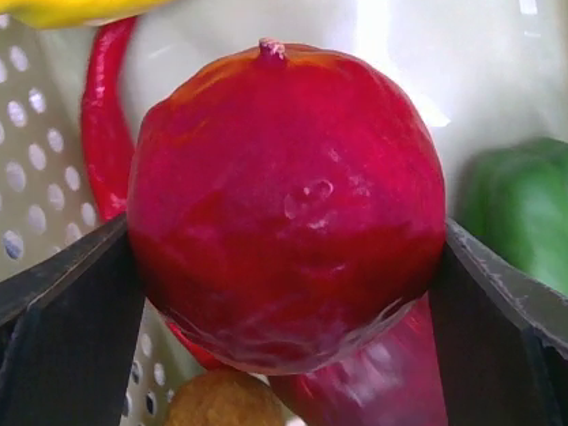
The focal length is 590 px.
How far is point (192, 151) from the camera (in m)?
0.110
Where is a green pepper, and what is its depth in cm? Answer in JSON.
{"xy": [567, 230], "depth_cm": 19.2}
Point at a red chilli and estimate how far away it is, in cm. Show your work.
Pixel: (104, 120)
Edges: (80, 119), (124, 120)
Apparent size = sqrt((124 - 80)^2 + (120 - 119)^2) = 44 px
Actual size ≈ 1.4 cm
Distance from the camera = focal length * actual size / apparent size = 590 * 1.4 / 44 = 18.8 cm
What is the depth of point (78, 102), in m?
0.216
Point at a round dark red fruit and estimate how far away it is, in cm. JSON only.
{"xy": [288, 196], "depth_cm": 10.4}
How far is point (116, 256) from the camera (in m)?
0.116
